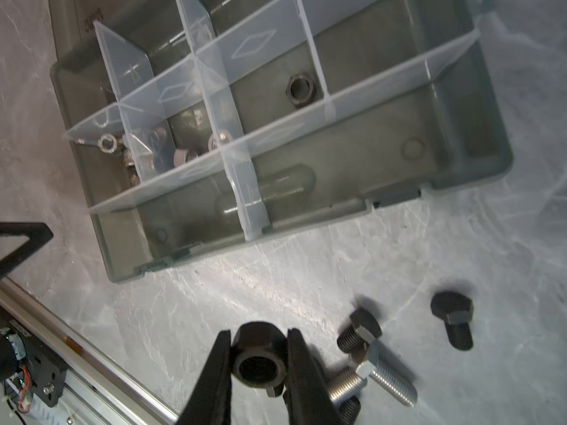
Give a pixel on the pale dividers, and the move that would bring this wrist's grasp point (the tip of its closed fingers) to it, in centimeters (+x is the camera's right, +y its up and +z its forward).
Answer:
[222,110], offset (-3.6, 12.0, 7.8)

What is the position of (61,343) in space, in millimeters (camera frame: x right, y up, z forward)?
(-322, -177, 318)

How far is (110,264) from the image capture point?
0.206 meters

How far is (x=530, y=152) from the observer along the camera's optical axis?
16.9cm

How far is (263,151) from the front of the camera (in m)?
0.200

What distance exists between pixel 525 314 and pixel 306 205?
0.530ft

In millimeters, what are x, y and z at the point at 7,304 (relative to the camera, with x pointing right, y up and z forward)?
(-428, -134, 329)

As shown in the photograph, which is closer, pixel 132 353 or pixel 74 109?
pixel 74 109

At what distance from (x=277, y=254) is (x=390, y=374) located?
12.0 cm

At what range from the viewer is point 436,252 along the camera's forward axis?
0.187 meters

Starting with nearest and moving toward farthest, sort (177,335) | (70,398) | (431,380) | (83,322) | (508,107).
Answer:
(508,107), (431,380), (177,335), (83,322), (70,398)

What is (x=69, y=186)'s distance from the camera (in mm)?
270

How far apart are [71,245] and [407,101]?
390mm

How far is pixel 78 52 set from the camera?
0.620ft

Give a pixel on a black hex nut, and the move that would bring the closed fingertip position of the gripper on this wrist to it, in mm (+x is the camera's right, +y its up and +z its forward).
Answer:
[259, 363], offset (1, -7, -1)

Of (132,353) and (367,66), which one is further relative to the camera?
(132,353)

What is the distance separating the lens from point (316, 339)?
0.217 metres

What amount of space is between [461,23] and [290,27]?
0.096m

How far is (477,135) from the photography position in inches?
5.70
